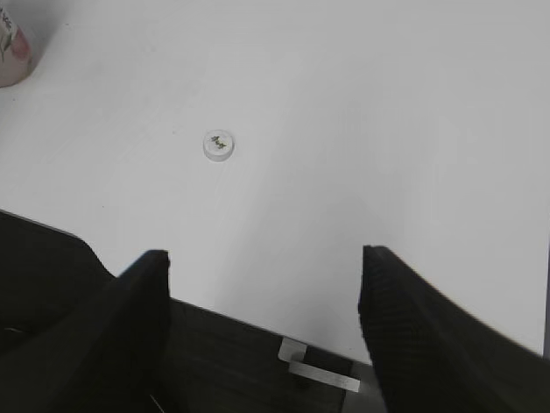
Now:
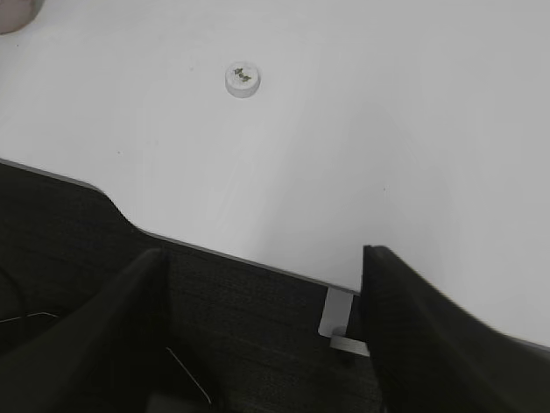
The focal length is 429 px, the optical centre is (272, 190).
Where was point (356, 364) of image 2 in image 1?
[310, 389]
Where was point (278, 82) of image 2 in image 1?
[250, 150]
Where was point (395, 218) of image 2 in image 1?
[343, 280]
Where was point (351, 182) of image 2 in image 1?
[308, 245]
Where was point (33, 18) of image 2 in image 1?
[30, 74]
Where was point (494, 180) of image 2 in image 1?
[429, 249]
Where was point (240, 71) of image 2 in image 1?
[216, 139]
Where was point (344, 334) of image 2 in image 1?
[302, 360]
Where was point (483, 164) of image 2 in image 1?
[421, 235]
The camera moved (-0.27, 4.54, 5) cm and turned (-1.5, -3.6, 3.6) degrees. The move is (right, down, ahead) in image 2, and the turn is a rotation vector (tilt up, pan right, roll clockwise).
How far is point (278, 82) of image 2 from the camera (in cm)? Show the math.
In image 1: (250, 150)
Lens distortion: small
With the camera's turn undone = (250, 150) rotated by (1.5, 3.6, -3.6) degrees = (274, 139)
Shift in y = 139 - 82 = 57 px
Pixels from centre = 139 - 190 = -51 px
Depth = (focal length * move down - pixels from centre * move ahead) / shift = (429 * 4.54 - (-51) * 5) / 57 = (1947.66 - (-255)) / 57 = 2202.66 / 57 = 38.6 cm
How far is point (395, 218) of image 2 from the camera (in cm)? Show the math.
In image 1: (343, 280)
Lens distortion: small
With the camera's turn undone = (343, 280) rotated by (1.5, 3.6, -3.6) degrees = (376, 264)
Shift in y = 264 - 218 = 46 px
Pixels from centre = 264 - 190 = 74 px
Depth = (focal length * move down - pixels from centre * move ahead) / shift = (429 * 4.54 - 74 * 5) / 46 = (1947.66 - 370) / 46 = 1577.66 / 46 = 34.3 cm
